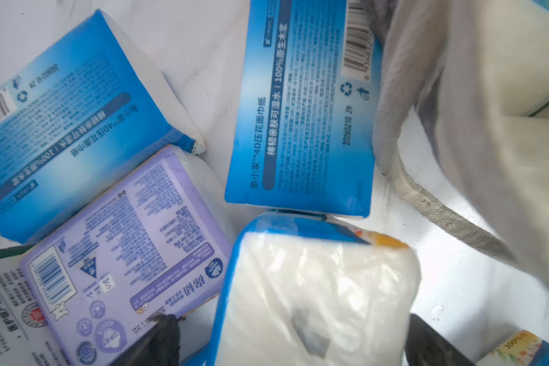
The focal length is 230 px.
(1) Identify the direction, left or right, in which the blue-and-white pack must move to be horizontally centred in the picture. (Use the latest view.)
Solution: right
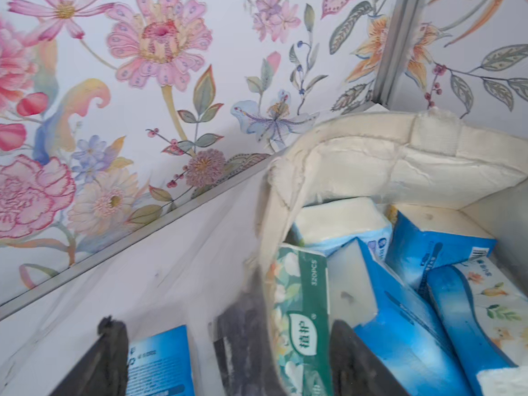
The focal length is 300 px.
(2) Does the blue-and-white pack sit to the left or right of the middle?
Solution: left
